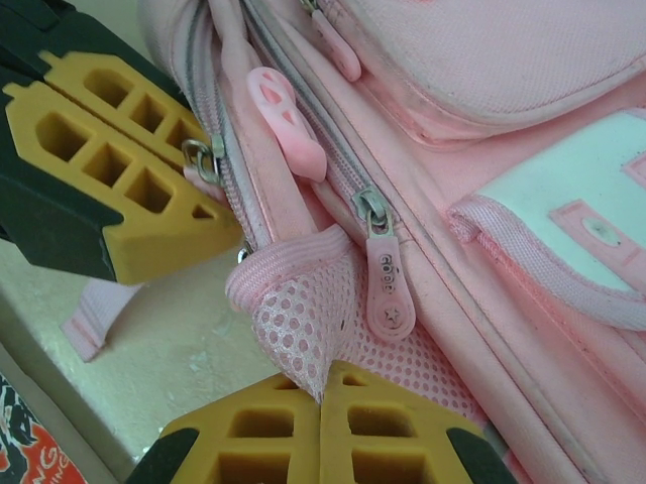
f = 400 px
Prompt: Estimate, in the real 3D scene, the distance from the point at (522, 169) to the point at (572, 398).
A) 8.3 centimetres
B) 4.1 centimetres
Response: A

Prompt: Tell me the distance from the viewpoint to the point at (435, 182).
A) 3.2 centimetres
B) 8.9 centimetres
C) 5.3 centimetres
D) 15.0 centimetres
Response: D

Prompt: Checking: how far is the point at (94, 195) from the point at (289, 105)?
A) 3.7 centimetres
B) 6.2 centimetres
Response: B

